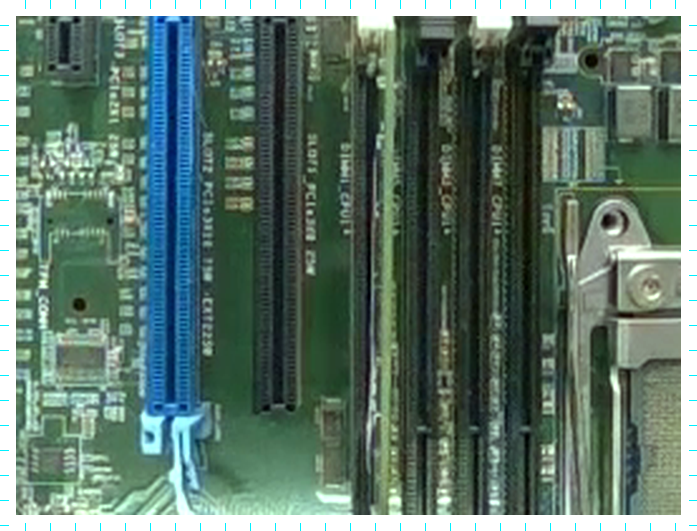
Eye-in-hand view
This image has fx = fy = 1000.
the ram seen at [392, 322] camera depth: 19.8 cm
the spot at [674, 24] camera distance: 19.8 cm
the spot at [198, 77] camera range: 19.3 cm
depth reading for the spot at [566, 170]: 19.9 cm
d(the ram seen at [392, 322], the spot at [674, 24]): 8.3 cm
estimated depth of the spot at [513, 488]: 20.2 cm
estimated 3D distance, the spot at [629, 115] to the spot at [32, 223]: 12.1 cm
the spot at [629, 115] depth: 19.6 cm
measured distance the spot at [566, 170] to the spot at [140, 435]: 10.0 cm
